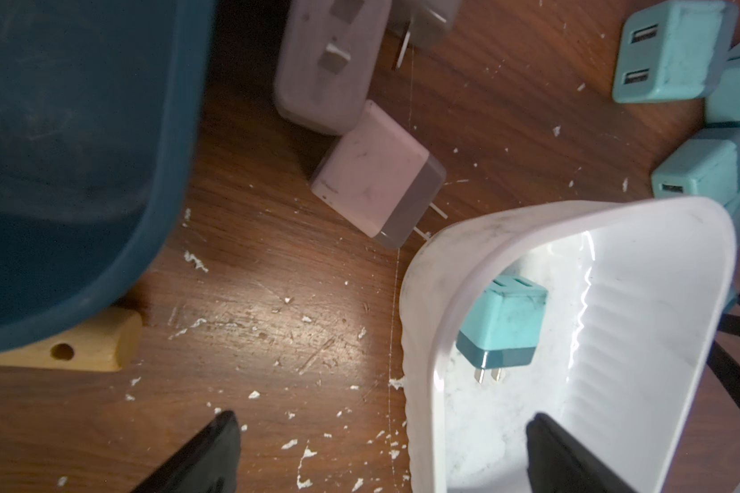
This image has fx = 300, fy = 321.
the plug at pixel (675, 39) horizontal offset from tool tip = right by 143 millimeters
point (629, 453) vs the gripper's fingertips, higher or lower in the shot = lower
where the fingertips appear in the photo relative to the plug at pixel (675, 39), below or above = below
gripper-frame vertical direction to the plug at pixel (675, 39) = up
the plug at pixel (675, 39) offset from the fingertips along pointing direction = 107 millimeters
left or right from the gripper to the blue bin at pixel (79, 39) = left
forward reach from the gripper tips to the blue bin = 54 millimeters
